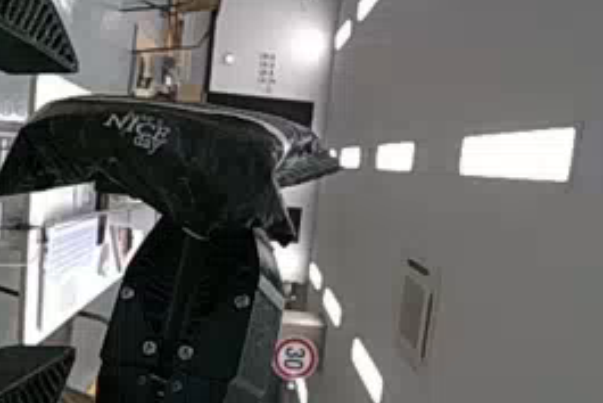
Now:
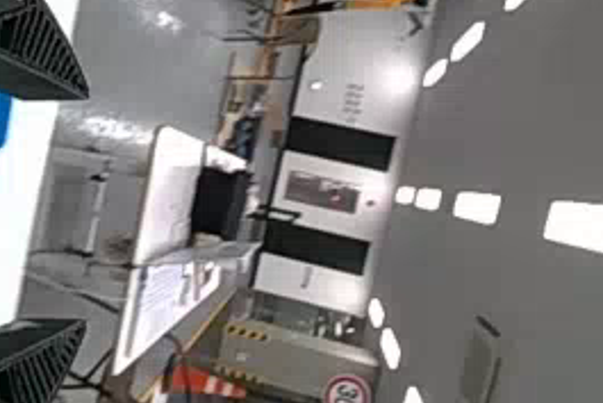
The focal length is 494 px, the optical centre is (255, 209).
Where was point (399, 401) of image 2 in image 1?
[346, 355]
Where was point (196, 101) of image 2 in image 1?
[105, 78]
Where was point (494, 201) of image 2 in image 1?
[409, 148]
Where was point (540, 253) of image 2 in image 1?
[456, 190]
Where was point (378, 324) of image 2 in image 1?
[319, 286]
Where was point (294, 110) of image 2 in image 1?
[210, 86]
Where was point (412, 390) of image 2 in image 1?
[357, 342]
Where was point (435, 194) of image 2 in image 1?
[355, 152]
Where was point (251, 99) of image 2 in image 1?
[161, 73]
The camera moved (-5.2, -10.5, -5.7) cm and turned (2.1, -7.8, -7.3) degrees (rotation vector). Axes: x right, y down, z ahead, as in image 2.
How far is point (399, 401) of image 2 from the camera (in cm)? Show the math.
Same point in image 1: (346, 355)
Lens distortion: small
Without the rotation = (346, 355) rotated by (-2.1, 7.8, 7.3) degrees = (397, 395)
Shift in y = 395 - 401 = -6 px, too small to triangulate
Estimated depth: about 609.4 cm
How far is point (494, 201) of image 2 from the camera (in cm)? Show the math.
Same point in image 1: (409, 148)
Lens distortion: small
Without the rotation = (409, 148) rotated by (-2.1, 7.8, 7.3) degrees = (492, 189)
Shift in y = 189 - 201 = -12 px
Pixels from centre = 189 - 209 = -20 px
Depth = (focal length * move down - pixels from centre * move ahead) / shift = (494 * (-10.5) - (-20) * (-5.7)) / (-12) = (-5187 - 114) / (-12) = -5301 / (-12) = 441.8 cm
